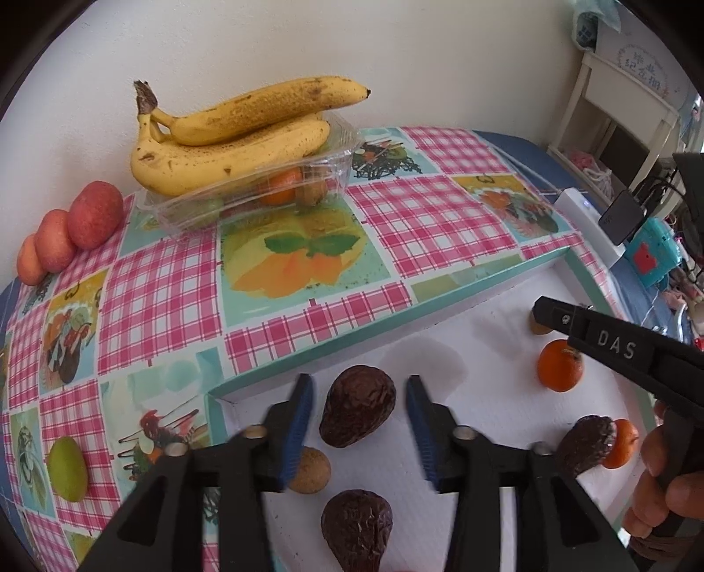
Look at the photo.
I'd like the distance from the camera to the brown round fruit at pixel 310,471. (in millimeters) approximately 105 millimeters
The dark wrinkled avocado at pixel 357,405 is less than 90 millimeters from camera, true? no
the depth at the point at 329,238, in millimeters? approximately 197 millimeters
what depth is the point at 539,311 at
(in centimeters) approximately 15.0 centimeters
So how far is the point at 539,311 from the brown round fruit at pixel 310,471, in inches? approximately 6.5 inches
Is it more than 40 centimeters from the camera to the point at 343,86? no
